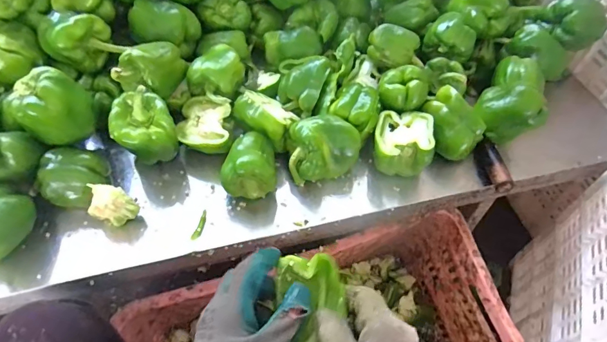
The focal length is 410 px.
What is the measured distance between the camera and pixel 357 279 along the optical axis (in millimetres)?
809

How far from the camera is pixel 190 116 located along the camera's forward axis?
584 mm

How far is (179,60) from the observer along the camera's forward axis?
57.1cm

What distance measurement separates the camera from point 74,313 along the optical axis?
1.334 feet

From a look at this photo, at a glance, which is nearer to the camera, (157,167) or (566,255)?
(157,167)

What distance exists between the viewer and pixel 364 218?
0.563 m

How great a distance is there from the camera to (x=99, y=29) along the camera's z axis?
0.561m

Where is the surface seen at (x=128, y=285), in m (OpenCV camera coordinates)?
(-0.219, 0.143, 0.518)

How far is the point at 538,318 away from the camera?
27.67 inches

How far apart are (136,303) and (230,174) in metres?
0.201

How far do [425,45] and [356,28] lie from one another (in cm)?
11.8

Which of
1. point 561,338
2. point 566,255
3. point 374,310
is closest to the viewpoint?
point 374,310

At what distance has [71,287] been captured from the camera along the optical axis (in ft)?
1.617

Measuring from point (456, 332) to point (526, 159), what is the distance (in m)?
0.313

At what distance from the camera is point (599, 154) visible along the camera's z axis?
0.631 meters

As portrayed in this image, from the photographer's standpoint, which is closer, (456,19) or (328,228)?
(328,228)

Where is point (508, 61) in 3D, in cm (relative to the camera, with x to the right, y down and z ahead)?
(33.3, -17.8, 66.0)

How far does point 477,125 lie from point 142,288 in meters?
0.500

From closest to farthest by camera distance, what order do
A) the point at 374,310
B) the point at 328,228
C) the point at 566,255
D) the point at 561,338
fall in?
the point at 374,310 → the point at 328,228 → the point at 561,338 → the point at 566,255

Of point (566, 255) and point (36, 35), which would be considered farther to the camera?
point (566, 255)

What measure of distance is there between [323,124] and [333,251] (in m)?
0.182

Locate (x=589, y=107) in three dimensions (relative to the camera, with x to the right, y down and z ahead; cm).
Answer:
(50.4, -11.2, 71.1)

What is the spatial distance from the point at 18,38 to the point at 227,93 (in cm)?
28.1
